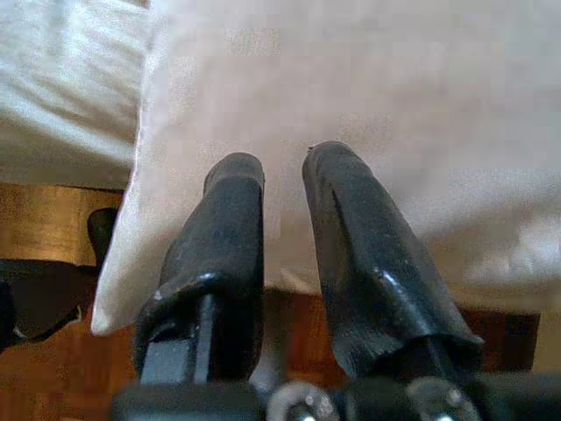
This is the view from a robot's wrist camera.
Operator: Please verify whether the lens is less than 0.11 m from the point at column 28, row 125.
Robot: No.
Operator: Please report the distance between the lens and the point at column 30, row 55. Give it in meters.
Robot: 0.232 m, roughly.
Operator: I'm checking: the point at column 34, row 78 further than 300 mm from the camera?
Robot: No.
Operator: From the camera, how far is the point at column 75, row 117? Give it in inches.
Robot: I'd estimate 9.5 in.
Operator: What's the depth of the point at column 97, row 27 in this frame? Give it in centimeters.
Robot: I'd say 22.6 cm.
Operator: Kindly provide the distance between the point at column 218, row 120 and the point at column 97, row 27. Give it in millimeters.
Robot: 136 mm
